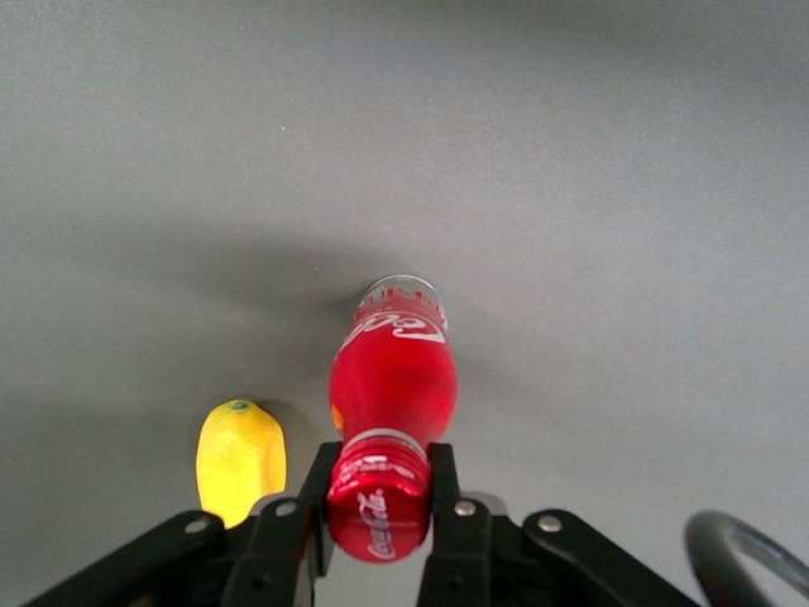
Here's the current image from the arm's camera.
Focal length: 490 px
If the robot collected items in top-down order as shown in the photo, which of the round red cap at (377, 500) or the bottle at (395, 378) would be collected earlier?
the bottle
Reading the image from its top edge downward, does the bottle at (395, 378) come after the round red cap at (377, 500)?
no
